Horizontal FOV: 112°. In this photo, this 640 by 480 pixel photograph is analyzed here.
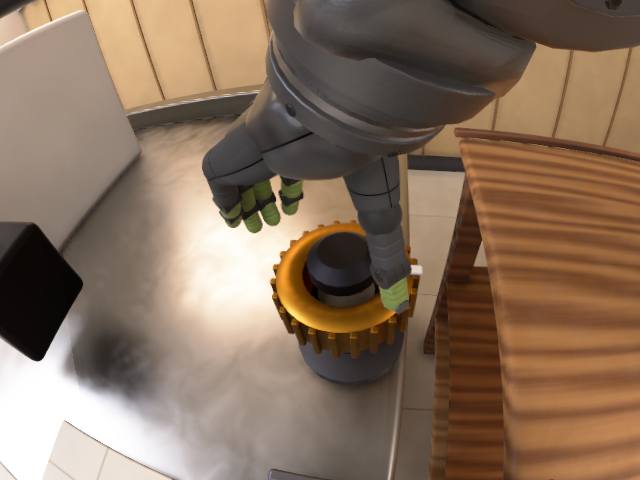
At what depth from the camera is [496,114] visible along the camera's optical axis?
1.597m

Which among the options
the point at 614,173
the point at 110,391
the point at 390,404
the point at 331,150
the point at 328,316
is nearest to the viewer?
the point at 331,150

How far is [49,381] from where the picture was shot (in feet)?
1.025

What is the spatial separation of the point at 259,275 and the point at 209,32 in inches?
70.15

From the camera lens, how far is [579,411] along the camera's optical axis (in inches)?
8.96

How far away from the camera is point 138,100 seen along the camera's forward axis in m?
1.948

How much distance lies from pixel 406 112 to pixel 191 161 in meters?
0.668

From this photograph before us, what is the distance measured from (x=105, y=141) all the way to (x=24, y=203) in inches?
9.53

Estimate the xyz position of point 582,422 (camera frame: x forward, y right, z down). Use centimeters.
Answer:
(21.9, 26.7, 18.5)

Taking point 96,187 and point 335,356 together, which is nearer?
point 335,356

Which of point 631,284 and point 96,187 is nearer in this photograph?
point 631,284

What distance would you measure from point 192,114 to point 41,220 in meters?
0.493

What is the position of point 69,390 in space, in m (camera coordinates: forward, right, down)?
(0.304, -0.325, 0.195)

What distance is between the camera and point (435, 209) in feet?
5.542

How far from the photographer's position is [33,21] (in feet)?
4.697

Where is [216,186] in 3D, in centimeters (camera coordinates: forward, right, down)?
(16.3, -5.4, -2.8)

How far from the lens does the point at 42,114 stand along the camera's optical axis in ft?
1.357

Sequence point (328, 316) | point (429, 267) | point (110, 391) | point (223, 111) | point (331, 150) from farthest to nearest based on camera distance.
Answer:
1. point (429, 267)
2. point (223, 111)
3. point (110, 391)
4. point (328, 316)
5. point (331, 150)

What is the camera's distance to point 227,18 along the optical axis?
148.0 cm

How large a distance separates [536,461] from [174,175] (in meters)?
0.730

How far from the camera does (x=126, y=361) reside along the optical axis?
1.095ft

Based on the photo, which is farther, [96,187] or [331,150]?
[96,187]

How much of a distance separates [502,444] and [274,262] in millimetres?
590
